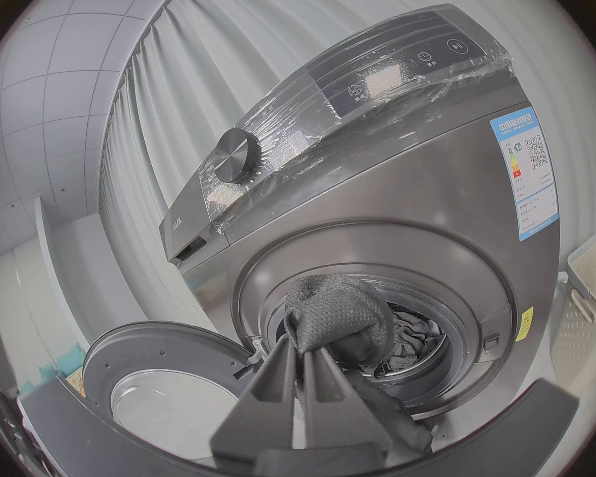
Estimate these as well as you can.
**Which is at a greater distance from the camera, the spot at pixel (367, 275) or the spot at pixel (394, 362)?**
the spot at pixel (394, 362)

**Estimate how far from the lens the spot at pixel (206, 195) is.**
roughly 22.0 cm

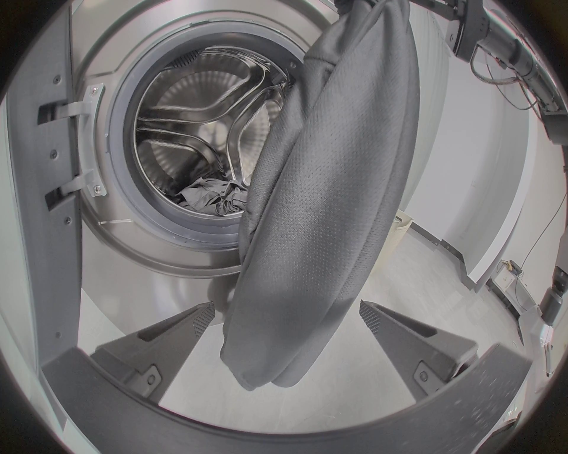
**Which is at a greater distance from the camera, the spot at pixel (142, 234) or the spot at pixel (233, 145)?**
the spot at pixel (233, 145)

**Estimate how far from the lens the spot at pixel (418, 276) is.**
roughly 86.9 cm

